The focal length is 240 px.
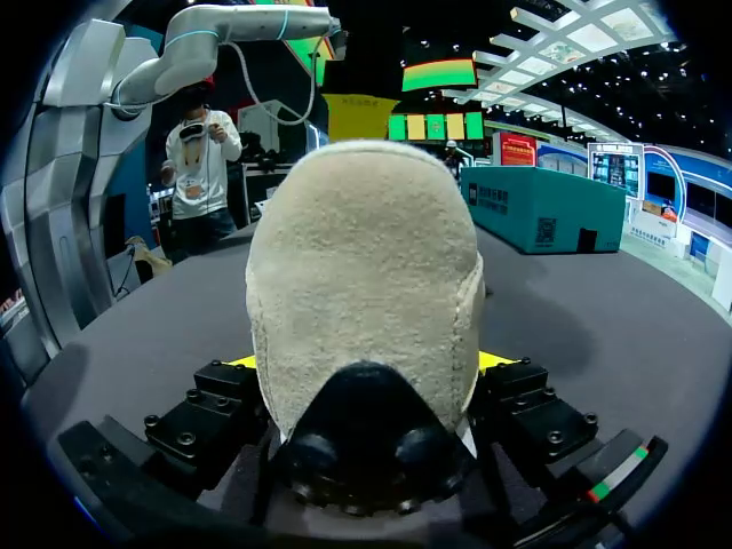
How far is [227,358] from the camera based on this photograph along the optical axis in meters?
0.15

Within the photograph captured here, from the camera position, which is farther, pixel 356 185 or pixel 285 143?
pixel 285 143

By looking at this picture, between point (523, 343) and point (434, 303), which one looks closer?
point (434, 303)

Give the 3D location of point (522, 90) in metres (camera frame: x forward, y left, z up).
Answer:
(4.242, -3.977, 4.543)

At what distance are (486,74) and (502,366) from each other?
262.98 inches

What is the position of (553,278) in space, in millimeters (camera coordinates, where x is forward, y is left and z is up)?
(246, -232, -20)

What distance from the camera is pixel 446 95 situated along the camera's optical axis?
5142 mm

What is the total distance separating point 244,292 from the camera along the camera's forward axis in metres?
0.25

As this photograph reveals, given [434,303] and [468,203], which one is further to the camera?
[468,203]

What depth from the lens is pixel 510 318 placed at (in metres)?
0.18

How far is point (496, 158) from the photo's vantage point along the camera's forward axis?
536.8 centimetres

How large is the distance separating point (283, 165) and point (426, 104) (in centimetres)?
476.7

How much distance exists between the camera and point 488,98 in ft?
16.16

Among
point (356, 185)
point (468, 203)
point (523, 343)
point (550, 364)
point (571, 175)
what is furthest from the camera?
point (468, 203)

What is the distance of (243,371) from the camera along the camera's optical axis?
0.246 feet

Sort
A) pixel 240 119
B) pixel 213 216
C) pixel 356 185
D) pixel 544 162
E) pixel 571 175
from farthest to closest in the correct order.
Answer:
1. pixel 544 162
2. pixel 240 119
3. pixel 213 216
4. pixel 571 175
5. pixel 356 185

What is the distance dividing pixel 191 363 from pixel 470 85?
651.7 centimetres

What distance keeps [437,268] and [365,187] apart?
2.4 centimetres

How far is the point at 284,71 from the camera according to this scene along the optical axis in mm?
3690

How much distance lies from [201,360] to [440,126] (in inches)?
242.70

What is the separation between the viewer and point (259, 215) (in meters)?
1.99

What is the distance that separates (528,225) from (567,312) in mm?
190

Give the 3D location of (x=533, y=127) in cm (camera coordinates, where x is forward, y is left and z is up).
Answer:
(505.7, -471.5, 394.1)
